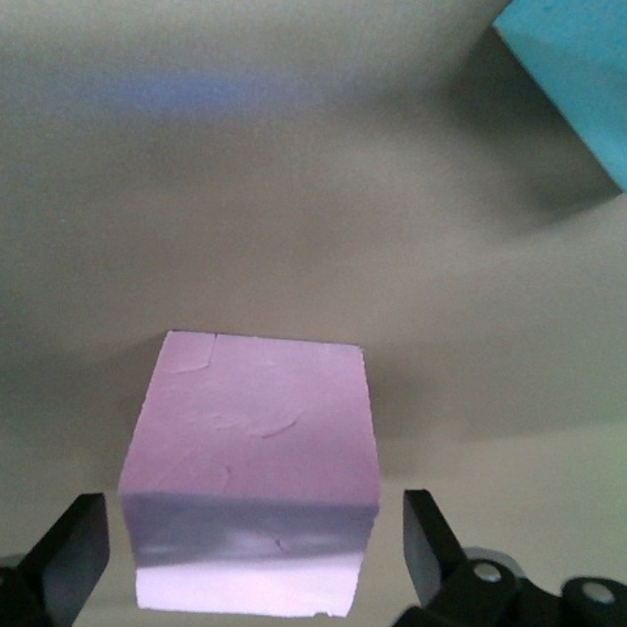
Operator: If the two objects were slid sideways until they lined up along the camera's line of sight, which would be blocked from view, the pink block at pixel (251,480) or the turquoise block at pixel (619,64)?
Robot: the pink block
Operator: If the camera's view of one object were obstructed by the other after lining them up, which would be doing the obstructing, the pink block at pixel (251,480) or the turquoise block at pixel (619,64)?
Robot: the turquoise block
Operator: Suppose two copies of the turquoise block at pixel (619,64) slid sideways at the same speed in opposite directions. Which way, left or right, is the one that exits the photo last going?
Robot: left
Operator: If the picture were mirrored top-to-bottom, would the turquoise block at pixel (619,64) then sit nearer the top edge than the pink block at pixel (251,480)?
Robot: no
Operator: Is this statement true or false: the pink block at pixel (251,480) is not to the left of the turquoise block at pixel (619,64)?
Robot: false
